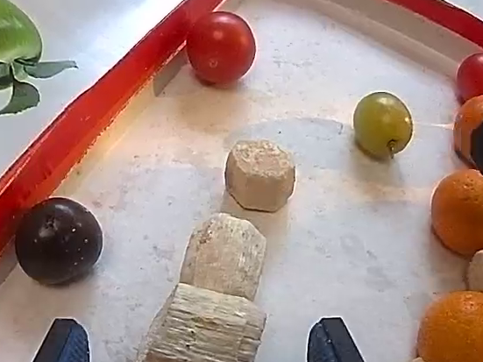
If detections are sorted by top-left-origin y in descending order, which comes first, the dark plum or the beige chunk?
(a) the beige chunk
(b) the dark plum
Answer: a
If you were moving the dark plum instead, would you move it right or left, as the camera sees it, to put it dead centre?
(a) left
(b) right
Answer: b
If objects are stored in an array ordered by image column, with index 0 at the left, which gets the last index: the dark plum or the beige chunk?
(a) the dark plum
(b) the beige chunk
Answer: b
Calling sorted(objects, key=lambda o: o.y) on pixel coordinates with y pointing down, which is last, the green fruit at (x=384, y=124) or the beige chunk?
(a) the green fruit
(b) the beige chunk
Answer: b
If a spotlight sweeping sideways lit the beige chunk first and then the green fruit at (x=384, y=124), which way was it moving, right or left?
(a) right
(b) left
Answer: a
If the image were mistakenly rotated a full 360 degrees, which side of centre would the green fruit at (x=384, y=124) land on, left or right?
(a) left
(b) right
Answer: b
